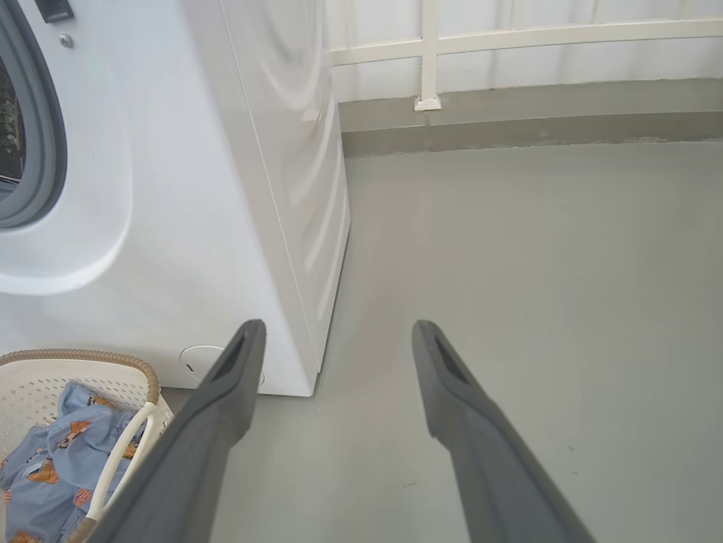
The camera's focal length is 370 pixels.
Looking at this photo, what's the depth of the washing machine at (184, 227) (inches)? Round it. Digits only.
12
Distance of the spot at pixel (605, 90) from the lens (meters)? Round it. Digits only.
1.02
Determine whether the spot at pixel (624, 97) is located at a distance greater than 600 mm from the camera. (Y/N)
Y
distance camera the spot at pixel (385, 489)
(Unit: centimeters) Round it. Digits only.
42
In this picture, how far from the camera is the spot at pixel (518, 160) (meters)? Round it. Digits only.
0.92
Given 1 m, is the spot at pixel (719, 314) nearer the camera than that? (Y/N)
Y
